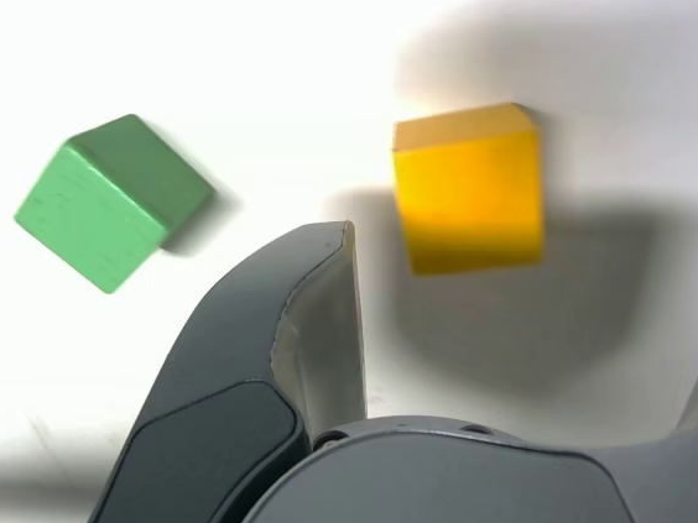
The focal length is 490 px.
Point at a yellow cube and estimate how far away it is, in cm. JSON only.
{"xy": [467, 166], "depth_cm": 13.2}
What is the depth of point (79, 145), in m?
0.15
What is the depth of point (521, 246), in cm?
14.1
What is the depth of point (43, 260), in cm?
21.7
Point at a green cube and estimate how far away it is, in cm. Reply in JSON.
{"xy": [114, 193], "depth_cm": 15.0}
